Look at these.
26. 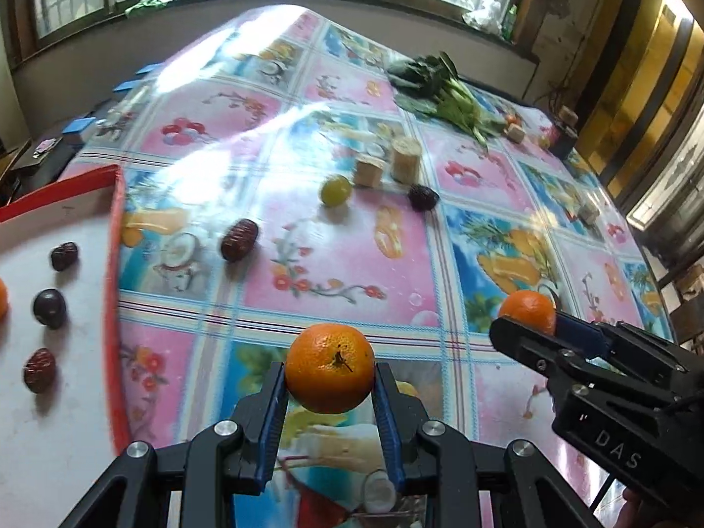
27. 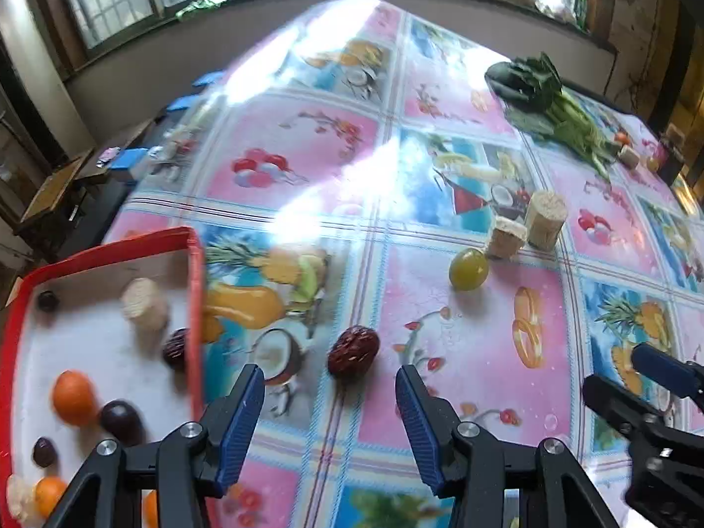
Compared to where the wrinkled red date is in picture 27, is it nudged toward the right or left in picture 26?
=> left
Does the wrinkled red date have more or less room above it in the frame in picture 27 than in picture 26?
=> more
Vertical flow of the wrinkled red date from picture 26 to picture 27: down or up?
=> down
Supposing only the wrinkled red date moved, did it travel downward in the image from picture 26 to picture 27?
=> yes
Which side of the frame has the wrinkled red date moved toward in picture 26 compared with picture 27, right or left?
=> left
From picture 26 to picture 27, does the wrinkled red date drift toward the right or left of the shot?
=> right
